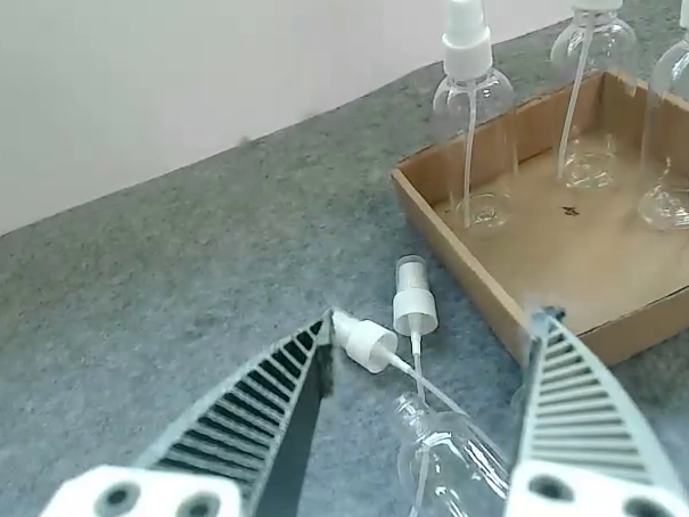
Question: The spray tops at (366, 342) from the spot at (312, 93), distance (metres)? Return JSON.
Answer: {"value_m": 0.272}

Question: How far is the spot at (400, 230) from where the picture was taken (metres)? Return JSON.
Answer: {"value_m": 0.334}

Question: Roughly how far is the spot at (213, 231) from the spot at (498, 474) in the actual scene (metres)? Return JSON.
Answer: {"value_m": 0.264}

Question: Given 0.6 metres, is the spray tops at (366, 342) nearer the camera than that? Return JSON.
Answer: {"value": true}

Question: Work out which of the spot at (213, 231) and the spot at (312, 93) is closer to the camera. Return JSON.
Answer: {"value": "spot at (213, 231)"}

